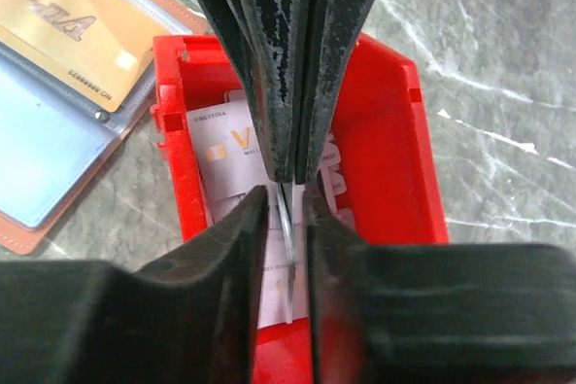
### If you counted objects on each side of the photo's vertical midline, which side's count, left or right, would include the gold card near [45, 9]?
Left

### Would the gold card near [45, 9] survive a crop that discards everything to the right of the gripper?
Yes

